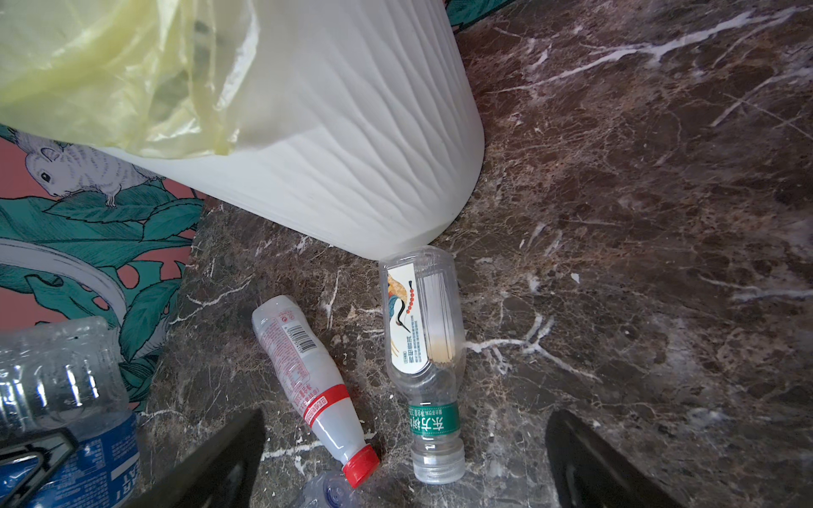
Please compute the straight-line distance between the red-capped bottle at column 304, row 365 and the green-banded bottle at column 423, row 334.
~14.1cm
